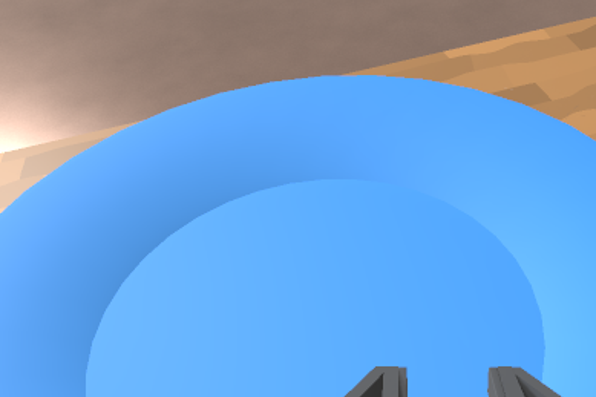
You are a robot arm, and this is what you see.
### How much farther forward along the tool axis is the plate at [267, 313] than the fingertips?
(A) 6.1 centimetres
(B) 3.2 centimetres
A

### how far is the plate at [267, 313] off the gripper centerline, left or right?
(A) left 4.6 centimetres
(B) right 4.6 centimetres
A

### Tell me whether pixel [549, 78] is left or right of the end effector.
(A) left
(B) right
B

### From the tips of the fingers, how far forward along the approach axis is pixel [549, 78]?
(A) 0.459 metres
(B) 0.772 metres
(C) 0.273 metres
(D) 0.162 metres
D

